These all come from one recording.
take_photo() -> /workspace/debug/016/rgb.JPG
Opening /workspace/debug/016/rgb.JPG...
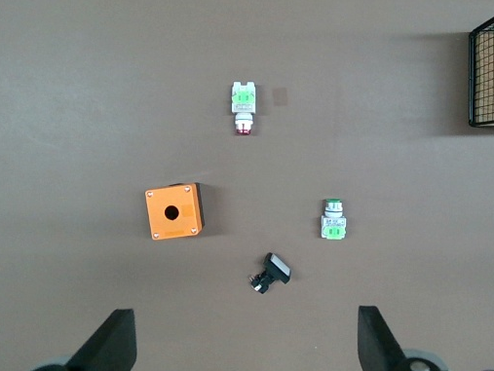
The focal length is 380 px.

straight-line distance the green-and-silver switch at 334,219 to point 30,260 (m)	0.512
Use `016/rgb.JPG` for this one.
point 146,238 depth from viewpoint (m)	0.649
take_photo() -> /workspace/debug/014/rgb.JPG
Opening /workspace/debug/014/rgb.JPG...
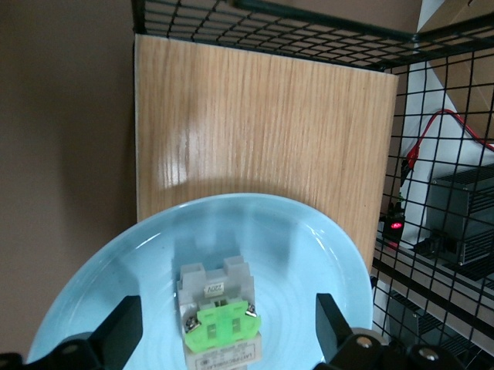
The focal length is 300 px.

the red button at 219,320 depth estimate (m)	0.145
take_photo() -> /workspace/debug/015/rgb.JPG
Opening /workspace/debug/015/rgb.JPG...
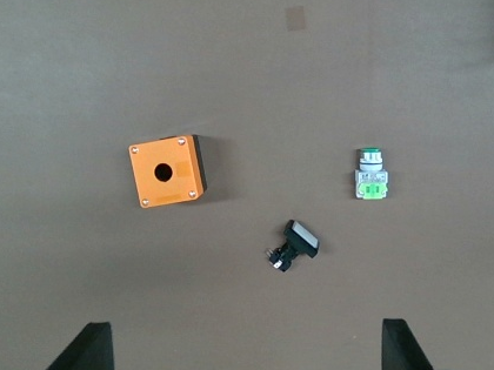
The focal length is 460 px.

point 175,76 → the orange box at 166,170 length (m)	0.129
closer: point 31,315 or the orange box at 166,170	orange box at 166,170
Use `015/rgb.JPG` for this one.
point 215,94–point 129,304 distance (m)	0.309
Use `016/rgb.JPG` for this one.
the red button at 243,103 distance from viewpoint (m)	0.598
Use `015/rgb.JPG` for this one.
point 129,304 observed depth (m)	0.643
